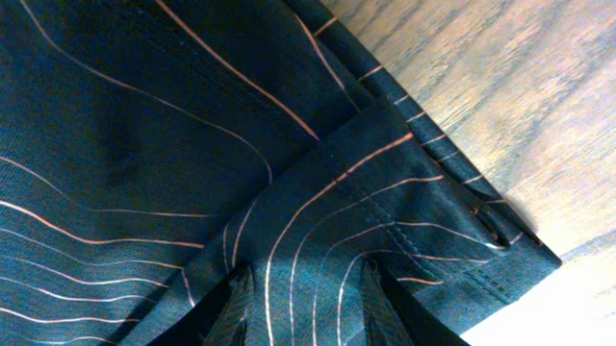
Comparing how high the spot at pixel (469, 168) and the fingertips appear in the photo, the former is higher.
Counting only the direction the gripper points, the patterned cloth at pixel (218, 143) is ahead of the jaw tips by 0.9 centimetres.
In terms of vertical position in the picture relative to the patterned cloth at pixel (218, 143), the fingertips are further down.
